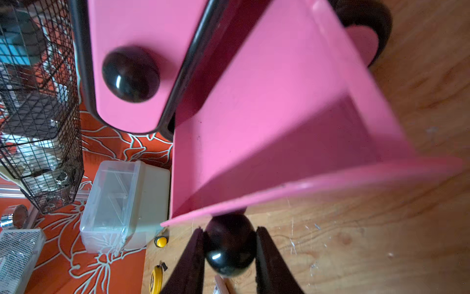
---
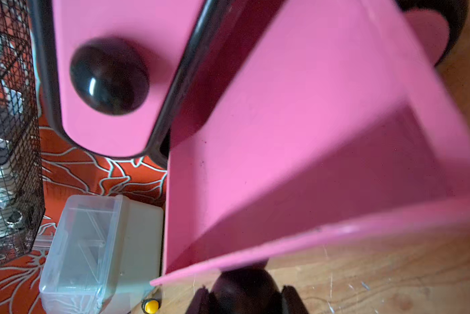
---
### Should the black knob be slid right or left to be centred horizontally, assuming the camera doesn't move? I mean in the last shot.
right

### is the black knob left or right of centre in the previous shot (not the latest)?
left

